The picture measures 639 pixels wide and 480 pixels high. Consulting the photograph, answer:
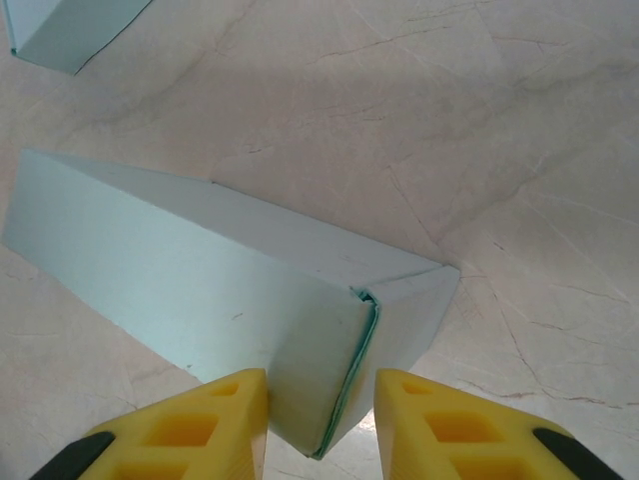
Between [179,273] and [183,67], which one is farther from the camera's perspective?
[183,67]

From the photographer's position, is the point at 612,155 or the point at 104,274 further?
the point at 612,155

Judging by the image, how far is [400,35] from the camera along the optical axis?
182 millimetres

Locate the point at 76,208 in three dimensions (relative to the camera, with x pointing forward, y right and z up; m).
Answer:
(0.130, -0.080, 0.011)

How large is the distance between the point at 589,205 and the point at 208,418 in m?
0.152

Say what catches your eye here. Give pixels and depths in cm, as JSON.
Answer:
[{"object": "table", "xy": [479, 120], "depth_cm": 16.5}, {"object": "pale blue paper box", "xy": [190, 265], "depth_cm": 10.5}]

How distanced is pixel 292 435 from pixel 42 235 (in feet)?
0.381

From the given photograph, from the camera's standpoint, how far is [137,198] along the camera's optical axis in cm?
11.6

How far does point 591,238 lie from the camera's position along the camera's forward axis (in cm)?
14.7

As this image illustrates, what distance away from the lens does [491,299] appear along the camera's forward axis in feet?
0.536

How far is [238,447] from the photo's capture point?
0.202ft

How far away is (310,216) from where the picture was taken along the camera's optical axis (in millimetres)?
206

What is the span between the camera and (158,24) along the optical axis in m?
0.263

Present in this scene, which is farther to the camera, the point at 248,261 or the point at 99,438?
the point at 248,261

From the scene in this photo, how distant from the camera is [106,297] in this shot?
0.122m

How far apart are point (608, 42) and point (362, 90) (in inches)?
3.84

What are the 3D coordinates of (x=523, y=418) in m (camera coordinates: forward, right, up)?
(0.066, 0.036, -0.030)

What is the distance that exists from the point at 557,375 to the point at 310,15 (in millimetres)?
205
